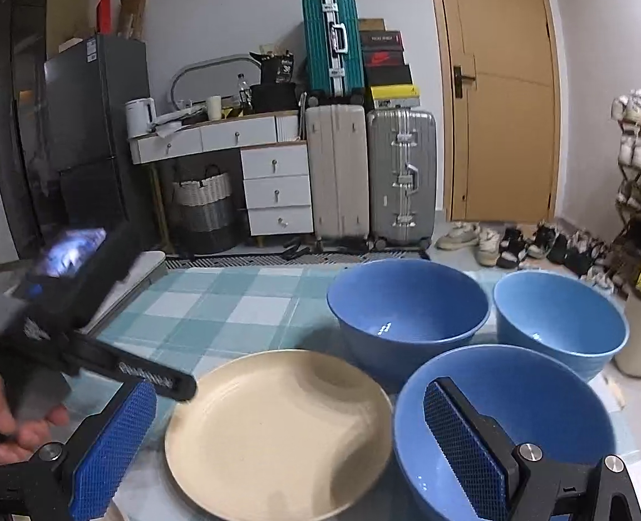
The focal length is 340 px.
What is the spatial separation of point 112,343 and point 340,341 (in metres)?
0.316

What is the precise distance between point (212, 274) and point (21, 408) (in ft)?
1.564

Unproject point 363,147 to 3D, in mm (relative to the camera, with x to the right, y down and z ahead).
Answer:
(219, -560, 1621)

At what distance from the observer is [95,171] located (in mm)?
1679

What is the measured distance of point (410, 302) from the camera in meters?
0.401

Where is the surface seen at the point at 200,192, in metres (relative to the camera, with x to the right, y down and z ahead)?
(-0.641, -0.375, 1.746)

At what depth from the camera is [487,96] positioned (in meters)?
1.882

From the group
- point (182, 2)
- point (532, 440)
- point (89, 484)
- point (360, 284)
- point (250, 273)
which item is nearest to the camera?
point (89, 484)

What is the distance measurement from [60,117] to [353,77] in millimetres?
1766

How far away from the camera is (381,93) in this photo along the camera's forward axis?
1.611m

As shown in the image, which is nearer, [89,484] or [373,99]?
[89,484]

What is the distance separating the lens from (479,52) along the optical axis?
5.778ft

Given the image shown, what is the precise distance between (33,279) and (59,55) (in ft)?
7.402

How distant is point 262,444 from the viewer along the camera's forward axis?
263mm

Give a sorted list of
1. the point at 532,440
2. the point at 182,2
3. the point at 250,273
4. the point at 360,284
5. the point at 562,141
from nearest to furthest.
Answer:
1. the point at 532,440
2. the point at 360,284
3. the point at 250,273
4. the point at 182,2
5. the point at 562,141

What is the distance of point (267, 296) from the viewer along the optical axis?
512 mm

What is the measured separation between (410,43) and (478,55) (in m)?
0.465

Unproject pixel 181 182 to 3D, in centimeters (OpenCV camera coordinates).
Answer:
(-75.7, -44.0, 174.0)

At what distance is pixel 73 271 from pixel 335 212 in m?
1.648

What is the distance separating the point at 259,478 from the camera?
23.0 centimetres

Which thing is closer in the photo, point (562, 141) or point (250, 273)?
point (250, 273)

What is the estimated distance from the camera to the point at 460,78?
6.090 ft

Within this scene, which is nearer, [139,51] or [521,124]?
[139,51]
